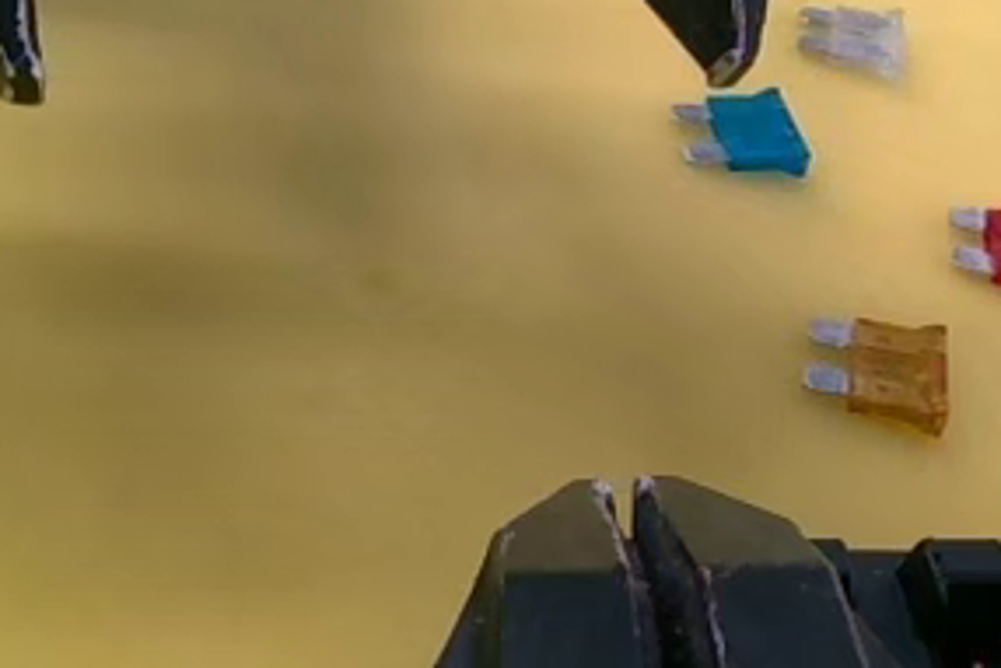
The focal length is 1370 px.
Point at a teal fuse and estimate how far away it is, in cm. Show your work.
Pixel: (754, 127)
Endpoints: (692, 144), (799, 131)
Size in pixels = sqrt((799 - 692)^2 + (144 - 131)^2) = 108 px
Physical size ≈ 1.6 cm
Depth = focal length * physical size / size in pixels = 1370 * 1.6 / 108 = 20.3 cm
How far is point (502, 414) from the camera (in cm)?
15.9
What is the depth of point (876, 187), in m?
0.20
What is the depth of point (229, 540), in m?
0.14
